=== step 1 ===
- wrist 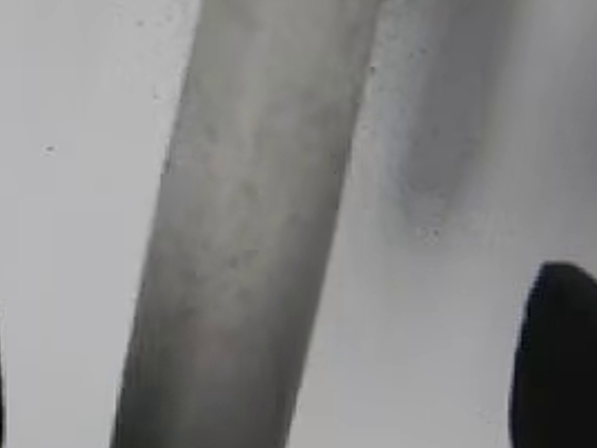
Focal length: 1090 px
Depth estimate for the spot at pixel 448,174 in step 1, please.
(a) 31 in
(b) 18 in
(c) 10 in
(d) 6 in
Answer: c
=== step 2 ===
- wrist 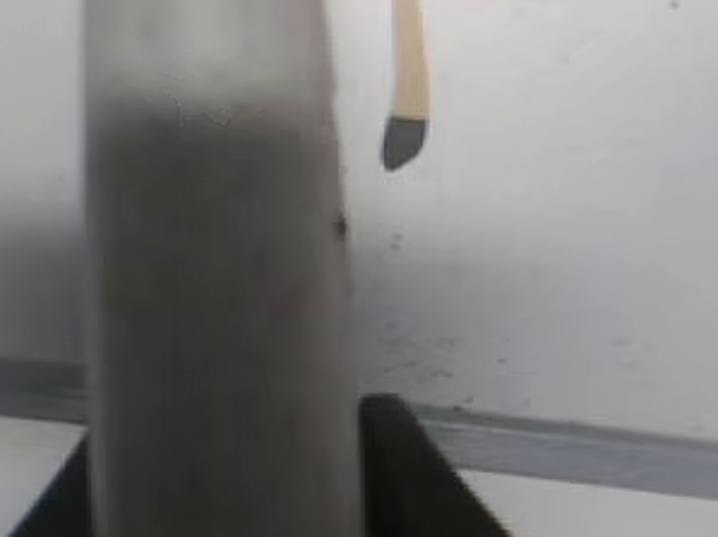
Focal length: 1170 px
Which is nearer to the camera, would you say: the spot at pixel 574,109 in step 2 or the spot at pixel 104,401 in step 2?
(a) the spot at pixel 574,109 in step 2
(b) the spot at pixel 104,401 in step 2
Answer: b
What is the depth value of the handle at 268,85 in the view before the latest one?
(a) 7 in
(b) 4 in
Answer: b
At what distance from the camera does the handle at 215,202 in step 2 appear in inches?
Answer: 3 in
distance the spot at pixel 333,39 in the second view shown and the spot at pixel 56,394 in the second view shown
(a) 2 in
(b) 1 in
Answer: a
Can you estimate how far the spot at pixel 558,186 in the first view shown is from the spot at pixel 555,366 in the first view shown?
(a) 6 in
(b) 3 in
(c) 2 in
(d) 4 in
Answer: a
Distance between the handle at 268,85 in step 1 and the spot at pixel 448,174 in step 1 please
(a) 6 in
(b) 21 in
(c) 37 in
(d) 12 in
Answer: a
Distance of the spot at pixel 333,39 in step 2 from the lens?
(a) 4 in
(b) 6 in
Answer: b
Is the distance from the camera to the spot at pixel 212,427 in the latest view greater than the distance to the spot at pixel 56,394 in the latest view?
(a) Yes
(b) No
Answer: b
